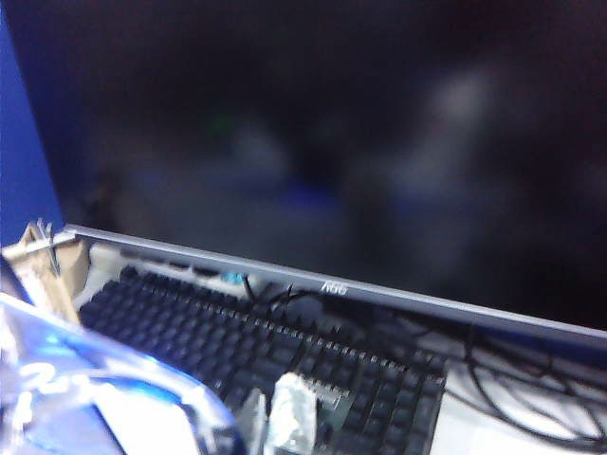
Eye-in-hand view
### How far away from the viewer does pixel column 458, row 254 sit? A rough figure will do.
0.35 m

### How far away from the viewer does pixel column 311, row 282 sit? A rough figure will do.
0.41 m

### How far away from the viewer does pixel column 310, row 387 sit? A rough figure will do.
0.42 m

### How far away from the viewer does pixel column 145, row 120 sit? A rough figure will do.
0.38 m

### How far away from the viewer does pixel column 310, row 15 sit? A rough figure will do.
0.30 m

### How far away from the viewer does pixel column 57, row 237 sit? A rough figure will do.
0.45 m

